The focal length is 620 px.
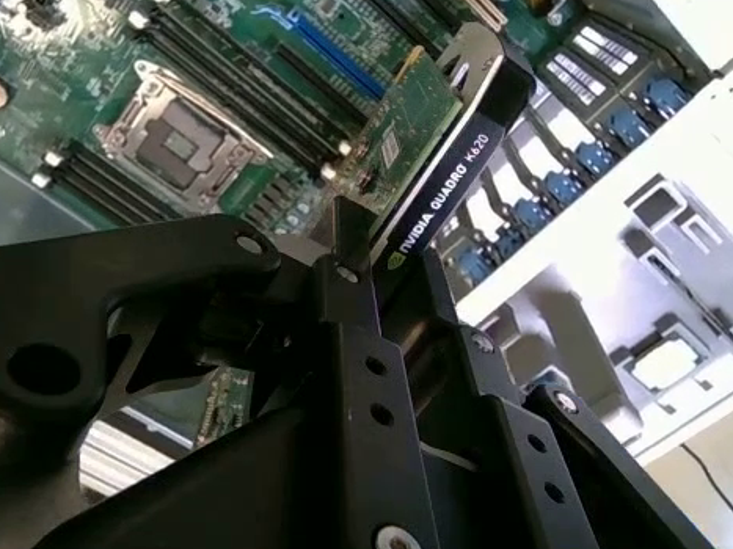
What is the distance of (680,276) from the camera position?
0.495 metres

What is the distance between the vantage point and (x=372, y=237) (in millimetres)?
138

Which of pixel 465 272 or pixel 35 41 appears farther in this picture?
pixel 35 41

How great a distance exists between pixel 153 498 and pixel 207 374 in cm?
4.8

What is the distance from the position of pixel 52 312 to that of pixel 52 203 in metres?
0.407

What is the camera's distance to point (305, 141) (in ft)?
1.364

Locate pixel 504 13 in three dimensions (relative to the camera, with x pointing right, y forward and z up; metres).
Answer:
(0.083, 0.373, 0.158)

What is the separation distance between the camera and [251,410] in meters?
0.111

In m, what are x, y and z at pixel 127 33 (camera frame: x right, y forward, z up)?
(-0.149, 0.381, 0.150)

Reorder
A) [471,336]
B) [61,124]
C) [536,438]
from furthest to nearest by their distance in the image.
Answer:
[61,124] → [471,336] → [536,438]

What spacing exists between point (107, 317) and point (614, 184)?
249mm

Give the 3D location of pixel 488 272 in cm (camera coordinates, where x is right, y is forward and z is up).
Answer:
(6.1, 31.1, 0.1)

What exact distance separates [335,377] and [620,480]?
0.048 metres

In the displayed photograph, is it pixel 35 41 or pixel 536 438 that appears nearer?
pixel 536 438

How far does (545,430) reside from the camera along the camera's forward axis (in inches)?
3.72

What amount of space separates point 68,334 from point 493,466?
5.9 cm

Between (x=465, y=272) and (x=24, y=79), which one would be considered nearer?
(x=465, y=272)

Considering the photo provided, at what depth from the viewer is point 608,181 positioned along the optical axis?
0.277m

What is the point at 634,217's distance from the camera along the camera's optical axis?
1.536ft

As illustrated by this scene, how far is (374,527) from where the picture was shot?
2.59 inches

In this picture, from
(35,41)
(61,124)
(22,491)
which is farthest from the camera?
(61,124)

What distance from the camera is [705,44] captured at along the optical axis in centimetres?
24.9
